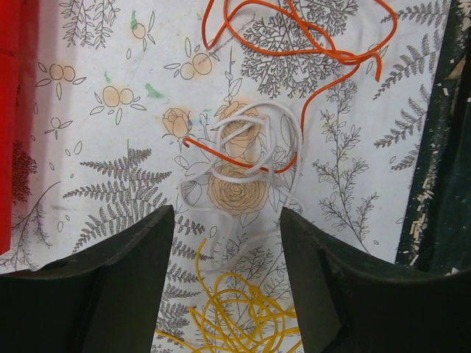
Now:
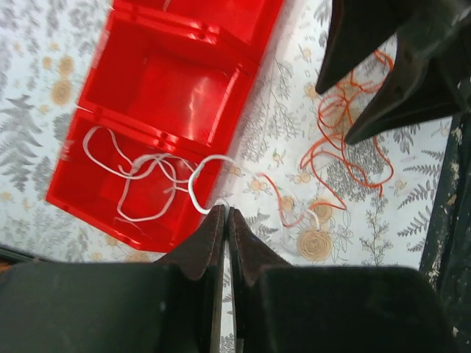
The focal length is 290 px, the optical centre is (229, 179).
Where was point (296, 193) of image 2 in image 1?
[192, 100]
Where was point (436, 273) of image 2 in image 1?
[429, 194]
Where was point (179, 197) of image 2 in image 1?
out of view
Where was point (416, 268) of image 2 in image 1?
[405, 195]
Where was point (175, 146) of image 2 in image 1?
out of view
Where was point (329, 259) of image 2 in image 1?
[266, 207]
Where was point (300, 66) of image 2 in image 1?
out of view
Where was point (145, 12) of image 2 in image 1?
out of view
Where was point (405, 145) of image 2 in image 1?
out of view
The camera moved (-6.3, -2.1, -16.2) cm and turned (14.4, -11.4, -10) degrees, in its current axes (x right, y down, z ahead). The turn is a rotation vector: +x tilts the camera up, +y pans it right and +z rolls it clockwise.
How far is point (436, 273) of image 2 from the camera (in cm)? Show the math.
In image 1: (429, 194)
Lens distortion: small
With the camera's turn undone = (429, 194) rotated by (-14.4, 11.4, 10) degrees = (534, 331)
Shift in x = 534 - 436 = 98 px
Pixels from centre = 534 - 229 = 305 px
Depth = (focal length * move right - pixels from centre * move ahead) / shift = (290 * (-6.3) - 305 * (-16.2)) / 98 = (-1827 - (-4941)) / 98 = 3114 / 98 = 31.8 cm
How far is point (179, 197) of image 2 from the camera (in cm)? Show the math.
In image 1: out of view, so can't triangulate
Depth by eye: about 38.1 cm
